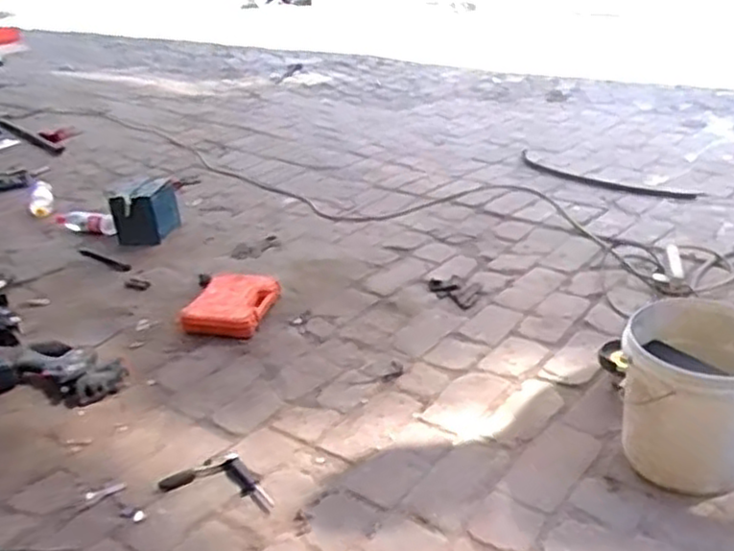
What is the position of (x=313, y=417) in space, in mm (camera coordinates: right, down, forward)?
(-113, 298, 1541)

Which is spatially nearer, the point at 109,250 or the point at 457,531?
the point at 457,531

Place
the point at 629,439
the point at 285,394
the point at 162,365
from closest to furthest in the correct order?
the point at 629,439 < the point at 285,394 < the point at 162,365

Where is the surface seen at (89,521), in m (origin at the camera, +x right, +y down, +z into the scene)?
(-0.498, 0.442, 1.323)

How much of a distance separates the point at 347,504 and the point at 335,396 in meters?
0.319

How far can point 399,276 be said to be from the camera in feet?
6.989

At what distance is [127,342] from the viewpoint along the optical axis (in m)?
1.864

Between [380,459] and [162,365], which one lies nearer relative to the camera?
[380,459]

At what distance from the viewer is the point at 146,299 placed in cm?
206.2

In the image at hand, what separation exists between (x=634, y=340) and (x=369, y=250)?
1140 mm

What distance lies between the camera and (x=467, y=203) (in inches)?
102.45

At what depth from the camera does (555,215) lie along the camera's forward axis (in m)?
2.425

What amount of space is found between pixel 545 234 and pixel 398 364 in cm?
84.8

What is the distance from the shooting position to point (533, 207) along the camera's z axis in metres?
2.504

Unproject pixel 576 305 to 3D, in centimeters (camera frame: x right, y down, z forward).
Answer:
(53.8, 7.8, 186.9)

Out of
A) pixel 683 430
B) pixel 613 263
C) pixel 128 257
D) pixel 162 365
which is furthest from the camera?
pixel 128 257

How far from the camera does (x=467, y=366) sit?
5.479ft

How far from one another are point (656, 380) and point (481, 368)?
503mm

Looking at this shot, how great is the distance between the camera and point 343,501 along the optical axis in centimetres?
132.0

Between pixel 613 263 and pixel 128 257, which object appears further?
pixel 128 257

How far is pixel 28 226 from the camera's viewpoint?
2.630 meters

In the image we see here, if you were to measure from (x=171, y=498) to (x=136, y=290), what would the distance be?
3.003 feet

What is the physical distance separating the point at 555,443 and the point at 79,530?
0.890 m
